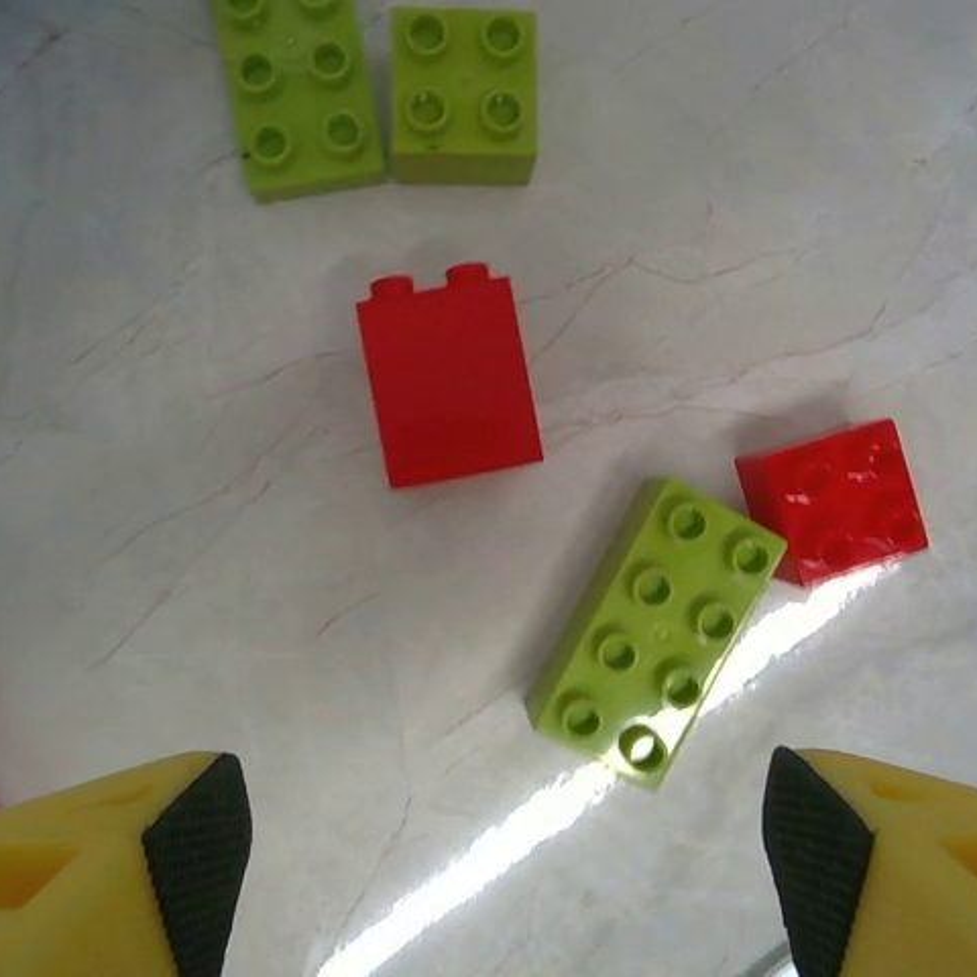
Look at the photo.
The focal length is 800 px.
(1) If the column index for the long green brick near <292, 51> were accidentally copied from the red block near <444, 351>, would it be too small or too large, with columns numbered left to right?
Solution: too large
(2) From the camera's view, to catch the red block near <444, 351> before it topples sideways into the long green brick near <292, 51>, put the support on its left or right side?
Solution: left
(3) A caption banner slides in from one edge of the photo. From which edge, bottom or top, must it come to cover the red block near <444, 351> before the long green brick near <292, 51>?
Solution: bottom
